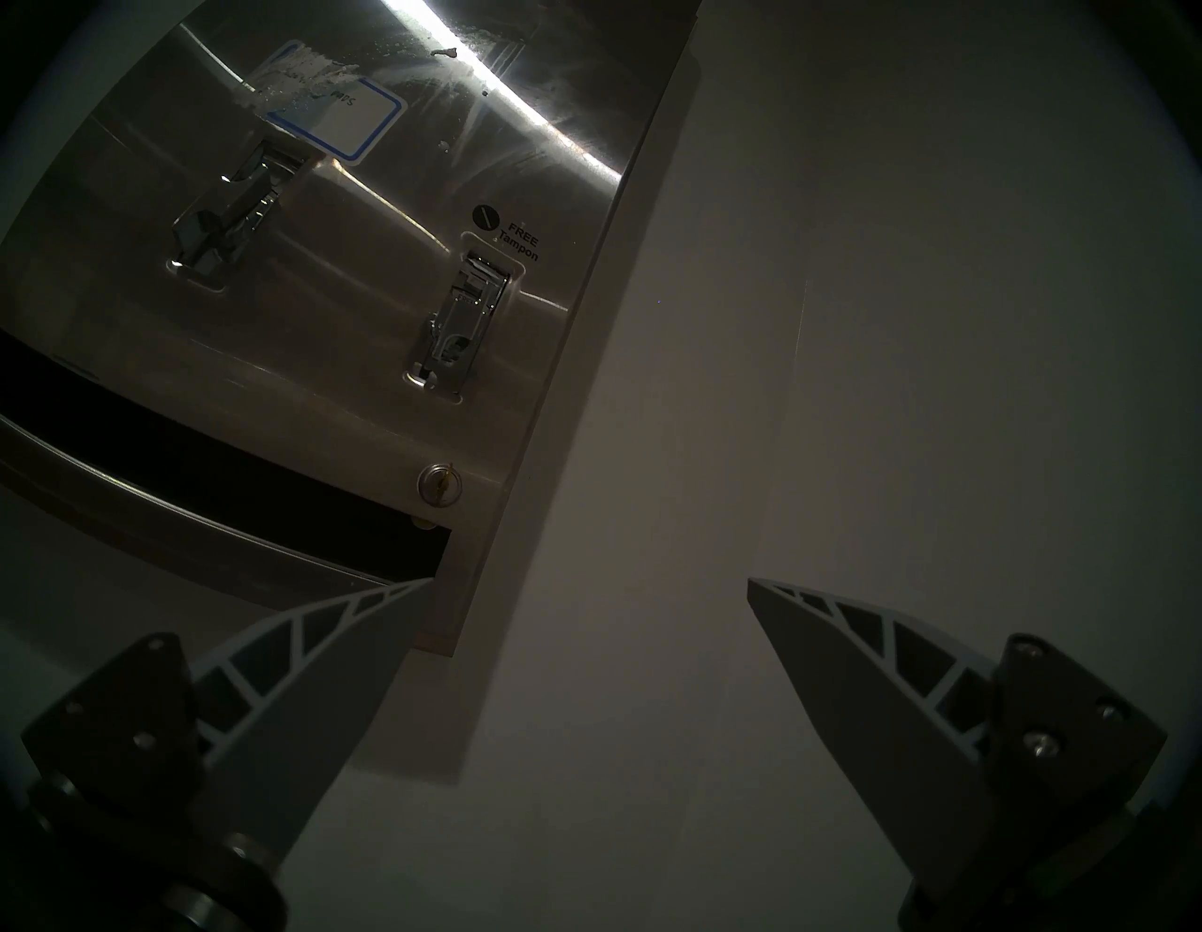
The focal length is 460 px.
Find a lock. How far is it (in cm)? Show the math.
Position in the image: (441, 484)
Edges: (417, 490), (462, 482)
Size in the image = sqrt((462 - 417)^2 + (490 - 482)^2) = 46 px
Physical size: about 2.2 cm
Distance from the camera = focal length * physical size / size in the image = 460 * 2.2 / 46 = 22.0 cm
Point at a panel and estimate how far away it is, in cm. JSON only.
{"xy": [363, 390], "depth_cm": 21.7}
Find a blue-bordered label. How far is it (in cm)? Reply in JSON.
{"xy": [339, 117], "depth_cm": 21.3}
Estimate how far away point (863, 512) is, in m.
0.38
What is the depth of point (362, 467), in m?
0.21
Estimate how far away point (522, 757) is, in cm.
29.6
